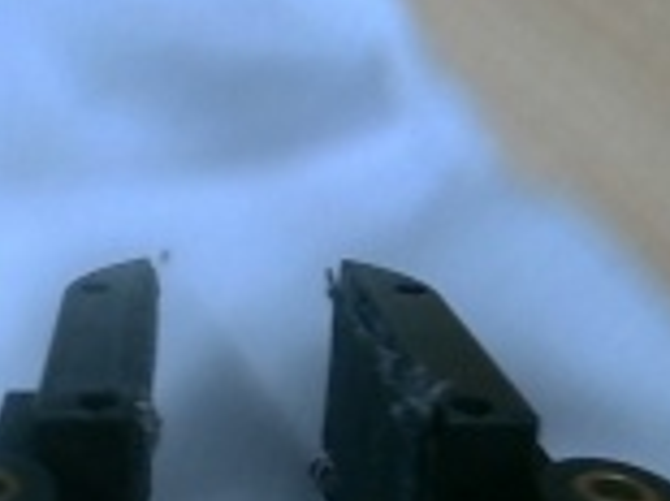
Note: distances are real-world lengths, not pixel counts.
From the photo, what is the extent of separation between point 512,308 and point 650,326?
0.063 ft

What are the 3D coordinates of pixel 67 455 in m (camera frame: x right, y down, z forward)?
(-0.021, 0.016, 0.071)

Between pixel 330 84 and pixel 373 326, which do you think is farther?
pixel 330 84

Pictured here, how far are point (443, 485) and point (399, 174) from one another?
0.219ft

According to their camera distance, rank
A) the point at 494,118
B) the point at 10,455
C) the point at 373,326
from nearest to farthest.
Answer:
the point at 10,455
the point at 373,326
the point at 494,118

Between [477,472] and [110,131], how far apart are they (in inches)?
3.38

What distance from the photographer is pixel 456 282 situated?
0.138 m

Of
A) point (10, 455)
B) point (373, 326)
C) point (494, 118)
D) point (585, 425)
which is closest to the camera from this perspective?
point (10, 455)

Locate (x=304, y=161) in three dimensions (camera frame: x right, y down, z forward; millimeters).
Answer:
(-5, -12, 132)

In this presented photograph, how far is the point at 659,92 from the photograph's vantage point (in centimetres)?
15.7

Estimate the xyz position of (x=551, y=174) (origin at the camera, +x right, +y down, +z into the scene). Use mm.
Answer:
(31, -11, 149)

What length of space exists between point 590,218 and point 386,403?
0.074 metres

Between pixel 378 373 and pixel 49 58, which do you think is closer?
pixel 378 373

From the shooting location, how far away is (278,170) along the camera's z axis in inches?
5.17

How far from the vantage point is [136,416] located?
0.073m

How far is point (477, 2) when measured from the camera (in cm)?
16.0

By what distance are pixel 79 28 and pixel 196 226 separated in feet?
0.135

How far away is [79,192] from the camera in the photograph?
0.440 ft

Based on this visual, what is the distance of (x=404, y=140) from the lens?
0.143 m

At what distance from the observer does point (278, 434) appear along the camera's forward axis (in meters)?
0.109

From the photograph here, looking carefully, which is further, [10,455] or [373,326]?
[373,326]

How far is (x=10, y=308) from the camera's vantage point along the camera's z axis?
0.381ft
